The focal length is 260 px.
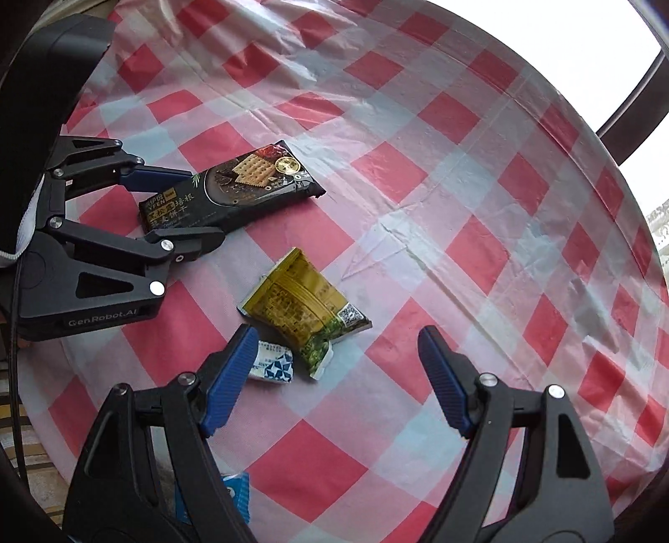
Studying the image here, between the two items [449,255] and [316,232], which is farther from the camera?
[449,255]

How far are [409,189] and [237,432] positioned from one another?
0.742ft

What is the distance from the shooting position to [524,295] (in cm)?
19.7

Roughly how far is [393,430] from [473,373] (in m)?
0.090

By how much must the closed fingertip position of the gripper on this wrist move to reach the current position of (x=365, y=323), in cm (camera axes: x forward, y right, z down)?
(1.9, 1.5, 0.1)

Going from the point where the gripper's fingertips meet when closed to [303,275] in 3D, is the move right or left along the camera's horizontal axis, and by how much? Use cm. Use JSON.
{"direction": "left", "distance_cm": 2.1}

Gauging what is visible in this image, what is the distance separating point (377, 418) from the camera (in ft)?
0.446

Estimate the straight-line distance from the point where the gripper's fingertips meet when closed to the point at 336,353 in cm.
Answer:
2.7

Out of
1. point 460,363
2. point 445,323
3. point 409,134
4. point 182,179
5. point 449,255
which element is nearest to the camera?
point 460,363

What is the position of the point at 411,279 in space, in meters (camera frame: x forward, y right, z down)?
(0.184, 0.053, 0.014)

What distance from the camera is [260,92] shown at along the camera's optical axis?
23.9 centimetres

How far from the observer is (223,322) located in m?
0.137

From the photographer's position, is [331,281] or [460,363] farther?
[331,281]

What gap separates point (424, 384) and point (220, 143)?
0.817ft

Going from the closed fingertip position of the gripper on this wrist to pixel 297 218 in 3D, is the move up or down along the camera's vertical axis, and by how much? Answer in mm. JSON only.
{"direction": "up", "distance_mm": 66}

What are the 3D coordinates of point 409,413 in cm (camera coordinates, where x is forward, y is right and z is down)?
(14.2, 4.6, 10.0)

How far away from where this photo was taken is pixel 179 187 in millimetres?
148

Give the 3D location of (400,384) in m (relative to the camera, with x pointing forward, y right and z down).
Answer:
(0.149, 0.040, 0.080)

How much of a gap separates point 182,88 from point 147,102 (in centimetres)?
4.7

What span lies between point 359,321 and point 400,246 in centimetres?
7.6

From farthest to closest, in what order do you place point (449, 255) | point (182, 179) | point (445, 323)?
point (449, 255) > point (445, 323) > point (182, 179)

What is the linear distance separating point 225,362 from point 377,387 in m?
0.102

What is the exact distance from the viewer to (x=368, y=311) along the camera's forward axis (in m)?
0.165

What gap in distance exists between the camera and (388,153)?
0.230 metres

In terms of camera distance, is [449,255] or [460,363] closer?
[460,363]

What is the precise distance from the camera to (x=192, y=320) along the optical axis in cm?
13.2

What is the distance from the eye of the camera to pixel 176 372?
0.117 metres
